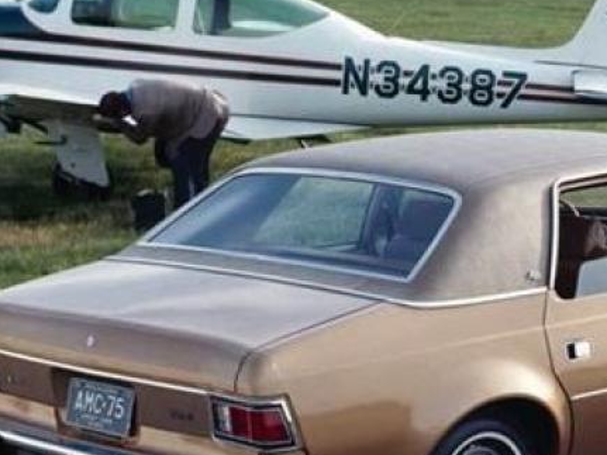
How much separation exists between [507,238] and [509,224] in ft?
0.20

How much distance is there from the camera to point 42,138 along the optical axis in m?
19.0

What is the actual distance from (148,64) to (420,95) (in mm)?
2284

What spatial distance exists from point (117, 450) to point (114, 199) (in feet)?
33.9

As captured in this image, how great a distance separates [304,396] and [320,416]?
80 millimetres

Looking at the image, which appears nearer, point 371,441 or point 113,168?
point 371,441

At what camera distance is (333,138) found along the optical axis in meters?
18.5

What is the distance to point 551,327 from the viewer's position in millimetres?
6677

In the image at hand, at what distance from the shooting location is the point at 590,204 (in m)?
8.06

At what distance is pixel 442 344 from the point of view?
6.36m

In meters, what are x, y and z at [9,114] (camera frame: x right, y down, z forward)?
(-2.37, -0.91, 16.50)

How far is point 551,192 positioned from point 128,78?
33.7 ft

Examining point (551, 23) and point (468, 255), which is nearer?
point (468, 255)

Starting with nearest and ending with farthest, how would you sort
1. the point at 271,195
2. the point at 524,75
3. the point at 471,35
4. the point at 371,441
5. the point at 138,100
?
1. the point at 371,441
2. the point at 271,195
3. the point at 138,100
4. the point at 524,75
5. the point at 471,35

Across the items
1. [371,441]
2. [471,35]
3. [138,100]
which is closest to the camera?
[371,441]

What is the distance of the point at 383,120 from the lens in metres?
17.2

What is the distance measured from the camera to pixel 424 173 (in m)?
7.05

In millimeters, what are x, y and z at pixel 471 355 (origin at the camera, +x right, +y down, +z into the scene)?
(531, 407, 6408)

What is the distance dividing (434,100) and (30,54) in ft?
11.2

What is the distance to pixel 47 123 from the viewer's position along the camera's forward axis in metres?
16.5

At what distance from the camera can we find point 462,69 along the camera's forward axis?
1680 centimetres

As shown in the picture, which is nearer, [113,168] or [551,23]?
[113,168]

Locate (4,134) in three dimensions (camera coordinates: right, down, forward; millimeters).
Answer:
(-2505, -781, 17229)
